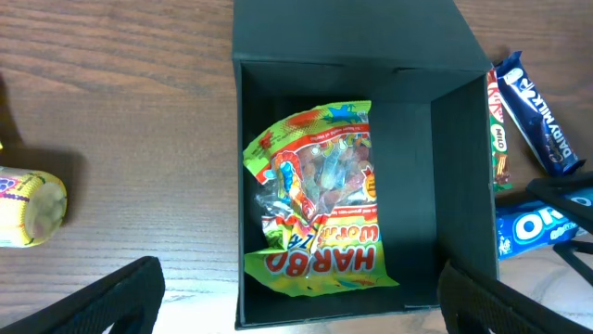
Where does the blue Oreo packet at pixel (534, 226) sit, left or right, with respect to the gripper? Right.
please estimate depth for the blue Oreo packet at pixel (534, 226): 0.284 m.
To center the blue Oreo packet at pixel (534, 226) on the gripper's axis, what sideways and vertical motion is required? Right 0.225 m and down 0.103 m.
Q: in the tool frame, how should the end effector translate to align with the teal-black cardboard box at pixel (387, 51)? Right 0.068 m and up 0.051 m.
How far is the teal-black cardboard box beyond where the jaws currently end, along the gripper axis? 0.174 m.
